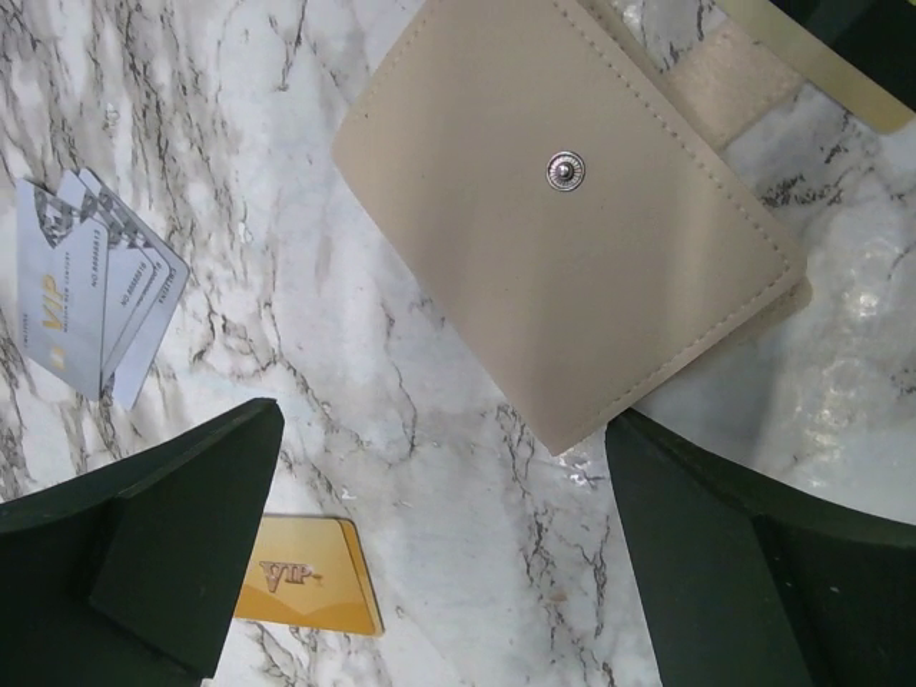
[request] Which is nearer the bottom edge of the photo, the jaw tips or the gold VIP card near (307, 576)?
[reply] The gold VIP card near (307, 576)
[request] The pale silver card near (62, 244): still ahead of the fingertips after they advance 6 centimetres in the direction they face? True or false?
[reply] True
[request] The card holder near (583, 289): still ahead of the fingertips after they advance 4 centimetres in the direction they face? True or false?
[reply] False
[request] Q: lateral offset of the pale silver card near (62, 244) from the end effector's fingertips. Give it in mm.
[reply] 160 millimetres to the left
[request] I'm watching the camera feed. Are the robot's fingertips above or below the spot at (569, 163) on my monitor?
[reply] Below
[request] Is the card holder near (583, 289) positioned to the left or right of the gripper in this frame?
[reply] Right
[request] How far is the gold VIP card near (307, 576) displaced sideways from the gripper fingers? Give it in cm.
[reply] 5.8 centimetres to the left
